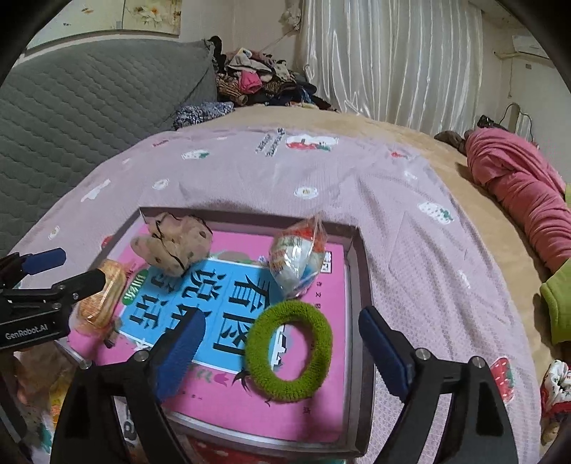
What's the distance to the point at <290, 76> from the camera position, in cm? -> 146.2
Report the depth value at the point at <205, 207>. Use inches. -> 11.8
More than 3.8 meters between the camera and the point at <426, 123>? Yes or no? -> No
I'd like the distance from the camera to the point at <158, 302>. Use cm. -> 19.7
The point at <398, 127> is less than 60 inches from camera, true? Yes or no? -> Yes
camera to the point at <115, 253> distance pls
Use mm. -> 229
